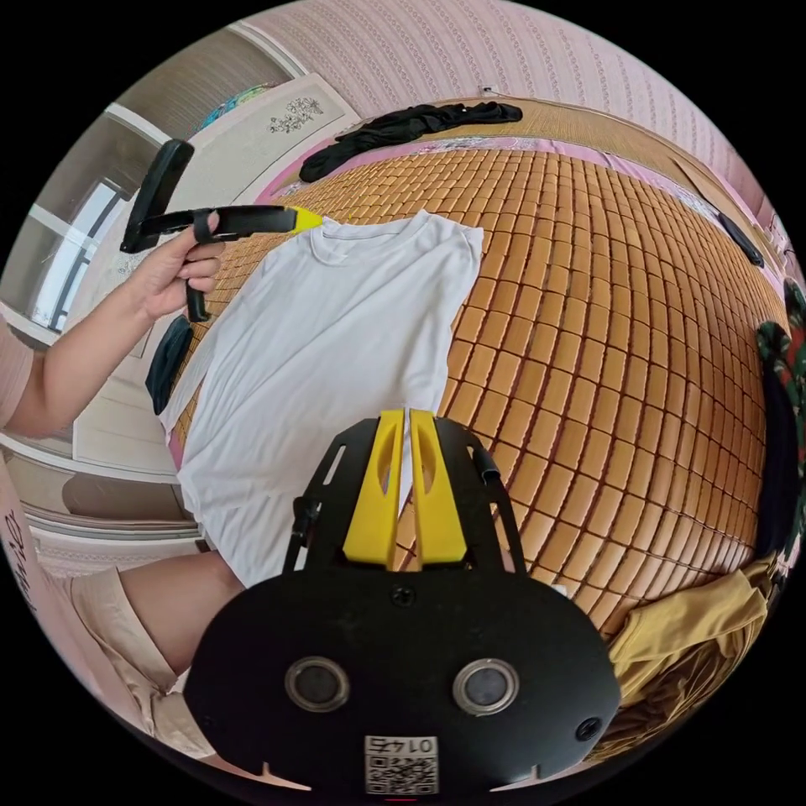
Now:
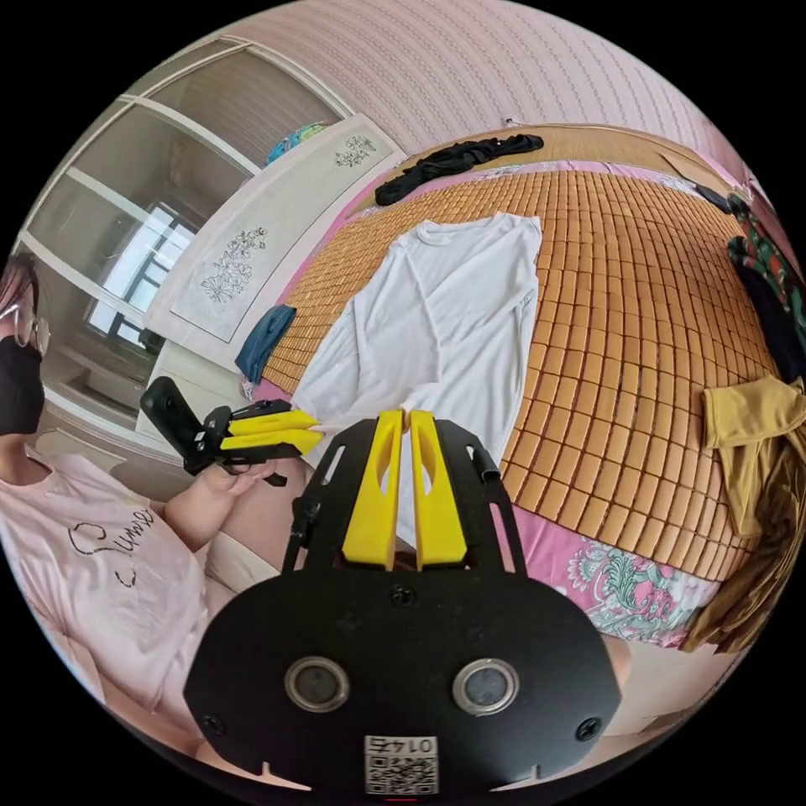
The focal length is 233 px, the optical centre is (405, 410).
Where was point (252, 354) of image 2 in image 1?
[154, 384]
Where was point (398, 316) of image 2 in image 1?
[261, 389]
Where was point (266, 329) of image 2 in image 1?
[163, 355]
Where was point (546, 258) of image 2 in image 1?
[477, 317]
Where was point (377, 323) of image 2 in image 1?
[243, 393]
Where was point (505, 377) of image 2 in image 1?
hidden
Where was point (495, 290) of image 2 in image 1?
[378, 377]
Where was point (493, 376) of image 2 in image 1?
hidden
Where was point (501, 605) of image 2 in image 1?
on the gripper
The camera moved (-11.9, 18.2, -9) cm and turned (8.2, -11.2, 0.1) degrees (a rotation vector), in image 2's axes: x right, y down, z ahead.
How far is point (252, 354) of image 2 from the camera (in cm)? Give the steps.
Same point in image 1: (154, 384)
Lens distortion: too large to triangulate
Depth ≈ 66.5 cm
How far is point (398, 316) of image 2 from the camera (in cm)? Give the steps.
Same point in image 1: (261, 389)
Lens distortion: too large to triangulate
Depth ≈ 39.5 cm
